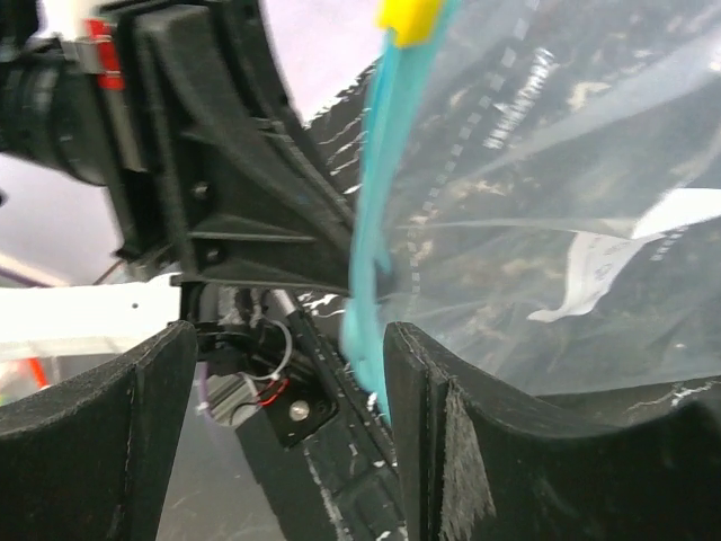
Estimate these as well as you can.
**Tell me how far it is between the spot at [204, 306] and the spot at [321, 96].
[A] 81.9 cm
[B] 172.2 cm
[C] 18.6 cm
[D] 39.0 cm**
[D]

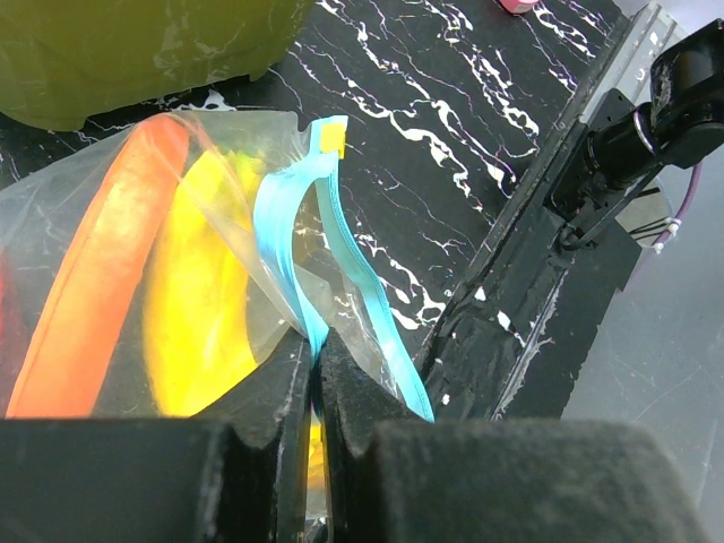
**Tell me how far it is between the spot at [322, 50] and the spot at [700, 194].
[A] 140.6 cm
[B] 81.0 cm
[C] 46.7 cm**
[C]

